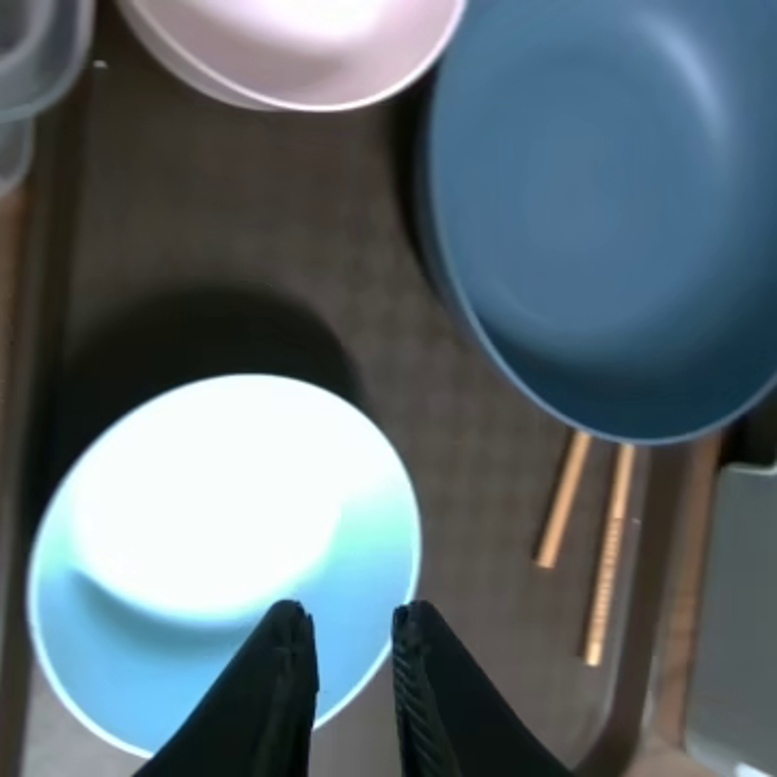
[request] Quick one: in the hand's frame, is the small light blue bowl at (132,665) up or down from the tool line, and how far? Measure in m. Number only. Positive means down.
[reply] 0.110
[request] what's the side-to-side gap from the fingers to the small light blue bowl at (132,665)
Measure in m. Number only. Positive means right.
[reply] -0.069
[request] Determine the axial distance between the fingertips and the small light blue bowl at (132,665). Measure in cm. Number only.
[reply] 9.4
